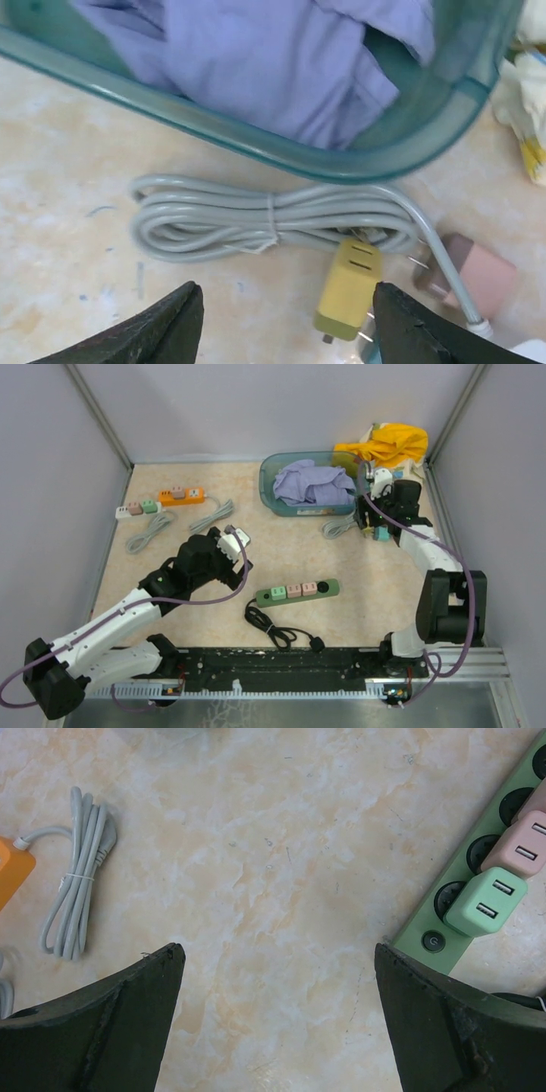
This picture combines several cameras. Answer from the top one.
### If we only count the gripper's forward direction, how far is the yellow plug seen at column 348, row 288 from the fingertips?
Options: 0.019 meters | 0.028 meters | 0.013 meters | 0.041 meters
0.041 meters

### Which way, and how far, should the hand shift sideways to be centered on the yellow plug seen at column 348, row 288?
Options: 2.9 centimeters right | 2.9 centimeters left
2.9 centimeters right

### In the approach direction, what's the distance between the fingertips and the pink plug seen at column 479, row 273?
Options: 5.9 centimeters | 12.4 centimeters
5.9 centimeters

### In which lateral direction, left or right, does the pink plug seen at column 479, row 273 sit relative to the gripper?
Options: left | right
right

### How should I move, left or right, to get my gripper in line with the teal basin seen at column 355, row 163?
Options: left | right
right

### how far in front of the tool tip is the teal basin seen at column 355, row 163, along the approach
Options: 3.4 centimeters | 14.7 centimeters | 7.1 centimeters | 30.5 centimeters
7.1 centimeters

